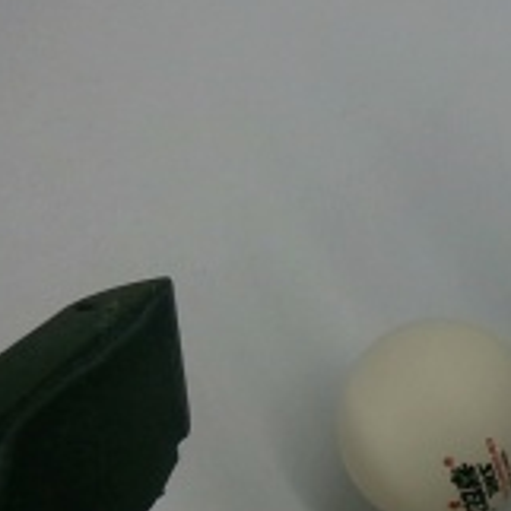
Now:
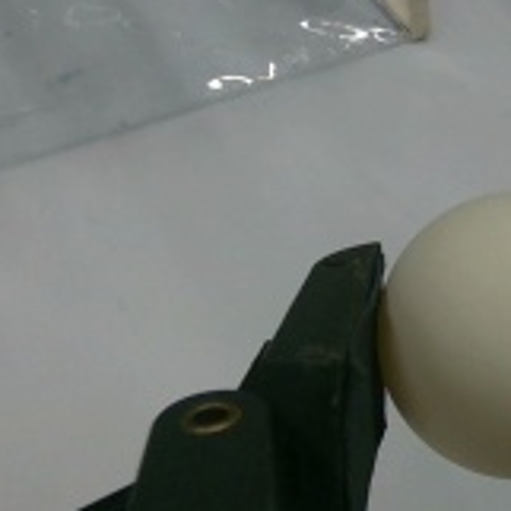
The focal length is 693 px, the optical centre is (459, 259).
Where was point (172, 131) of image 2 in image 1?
out of view
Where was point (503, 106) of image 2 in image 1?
out of view
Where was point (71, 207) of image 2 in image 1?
out of view
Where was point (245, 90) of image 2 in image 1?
out of view
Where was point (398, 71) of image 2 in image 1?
out of view
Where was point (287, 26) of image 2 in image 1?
out of view
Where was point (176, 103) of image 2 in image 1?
out of view
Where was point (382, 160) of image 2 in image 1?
out of view
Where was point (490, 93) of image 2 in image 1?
out of view
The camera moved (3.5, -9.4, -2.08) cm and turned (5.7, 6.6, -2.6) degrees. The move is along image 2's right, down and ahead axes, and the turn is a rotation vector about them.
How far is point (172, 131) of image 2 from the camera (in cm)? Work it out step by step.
In image 1: out of view, so can't triangulate
Estimated depth ~ 28.5 cm
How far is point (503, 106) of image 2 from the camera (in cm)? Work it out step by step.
In image 1: out of view, so can't triangulate
Estimated depth ~ 33.4 cm
